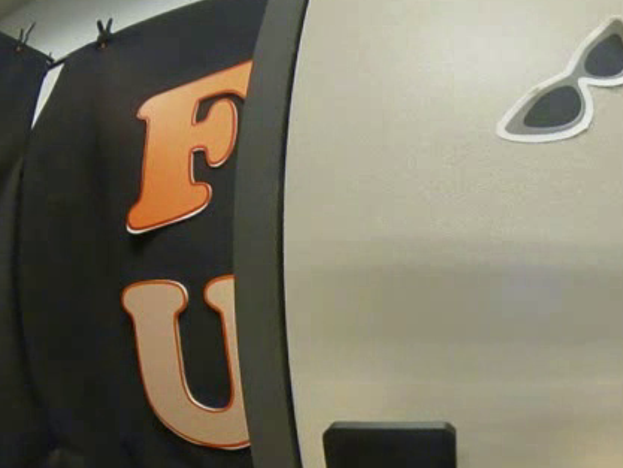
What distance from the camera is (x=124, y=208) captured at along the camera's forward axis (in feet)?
2.512

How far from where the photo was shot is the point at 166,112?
0.779 m

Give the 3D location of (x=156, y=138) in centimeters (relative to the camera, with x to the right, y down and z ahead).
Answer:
(-26.6, -18.8, 77.2)

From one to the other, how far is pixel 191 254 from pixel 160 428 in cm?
29.2

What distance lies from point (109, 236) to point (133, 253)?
7.2cm

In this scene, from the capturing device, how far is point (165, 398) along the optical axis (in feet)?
2.200

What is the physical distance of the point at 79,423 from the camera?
723mm

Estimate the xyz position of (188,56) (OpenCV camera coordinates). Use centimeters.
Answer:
(-24.4, -36.4, 80.2)

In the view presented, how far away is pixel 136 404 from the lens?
692mm

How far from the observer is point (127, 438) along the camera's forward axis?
27.22 inches

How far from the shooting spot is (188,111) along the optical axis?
2.484 ft

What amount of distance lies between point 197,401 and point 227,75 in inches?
21.69

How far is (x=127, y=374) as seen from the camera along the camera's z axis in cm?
70.6

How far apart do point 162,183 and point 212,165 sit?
0.318ft

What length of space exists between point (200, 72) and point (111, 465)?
73.0cm

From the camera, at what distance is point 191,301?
0.674 metres

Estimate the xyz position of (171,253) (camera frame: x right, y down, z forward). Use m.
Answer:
(-0.209, 0.022, 0.706)
